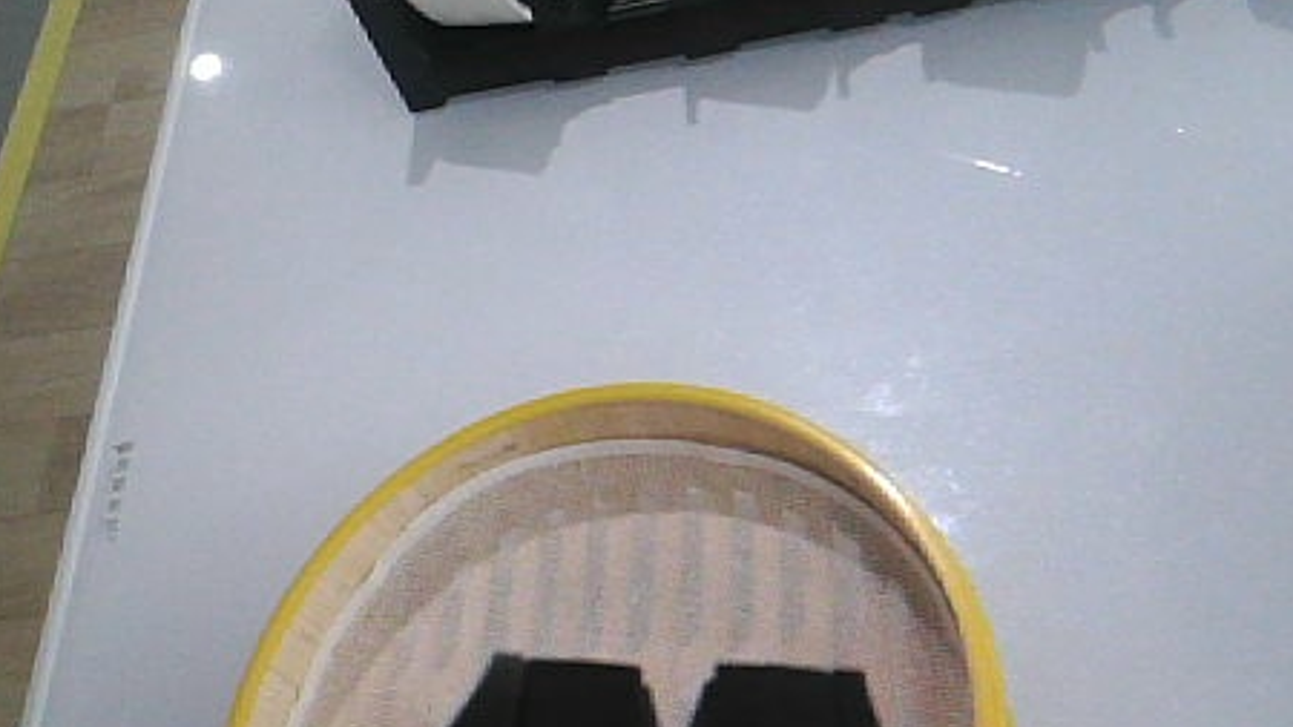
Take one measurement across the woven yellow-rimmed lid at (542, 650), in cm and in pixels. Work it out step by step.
Physical size ≈ 21.5 cm
Edges: (256, 655), (992, 644)
Apparent size = sqrt((992 - 256)^2 + (655 - 644)^2) = 736 px
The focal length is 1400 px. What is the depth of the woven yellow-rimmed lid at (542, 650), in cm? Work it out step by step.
Depth = focal length * physical size / apparent size = 1400 * 21.5 / 736 = 40.9 cm
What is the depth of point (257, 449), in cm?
54.5
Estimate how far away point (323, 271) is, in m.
0.583
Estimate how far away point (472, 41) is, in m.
0.597
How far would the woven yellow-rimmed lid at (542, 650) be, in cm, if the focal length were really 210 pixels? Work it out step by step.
Depth = focal length * physical size / apparent size = 210 * 21.5 / 736 = 6.1 cm
